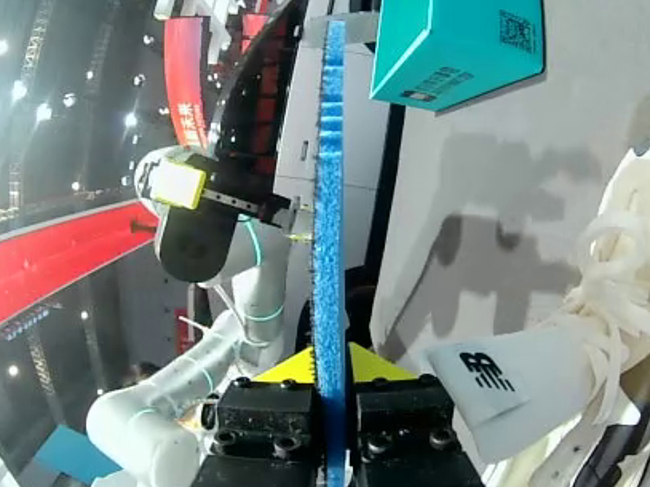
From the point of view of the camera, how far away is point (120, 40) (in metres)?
4.57

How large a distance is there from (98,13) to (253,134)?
481.3 cm

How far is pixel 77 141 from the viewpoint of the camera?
14.560 feet

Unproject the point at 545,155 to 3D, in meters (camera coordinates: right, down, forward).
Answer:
(0.224, -0.087, 0.284)

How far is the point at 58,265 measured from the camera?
4.20m

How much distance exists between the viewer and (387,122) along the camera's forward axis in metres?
2.47

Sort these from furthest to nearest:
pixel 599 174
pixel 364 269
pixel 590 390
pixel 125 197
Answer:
pixel 125 197 → pixel 364 269 → pixel 599 174 → pixel 590 390

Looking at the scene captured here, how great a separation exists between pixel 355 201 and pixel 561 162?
238.9 cm

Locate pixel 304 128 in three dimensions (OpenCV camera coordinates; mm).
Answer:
(-160, -861, 2444)

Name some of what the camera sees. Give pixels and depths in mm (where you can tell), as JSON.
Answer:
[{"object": "shoe", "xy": [647, 289]}, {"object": "insole", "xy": [328, 176], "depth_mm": 87}]

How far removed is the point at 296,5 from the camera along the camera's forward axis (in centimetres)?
221.7

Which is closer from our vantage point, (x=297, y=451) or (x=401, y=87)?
(x=297, y=451)

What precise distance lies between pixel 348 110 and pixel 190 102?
4.11m

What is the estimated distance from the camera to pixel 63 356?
4.37 metres

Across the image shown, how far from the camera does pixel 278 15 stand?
7.356ft

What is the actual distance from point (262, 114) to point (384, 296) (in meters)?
2.04

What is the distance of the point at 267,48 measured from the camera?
2.31m

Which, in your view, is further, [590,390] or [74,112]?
[74,112]
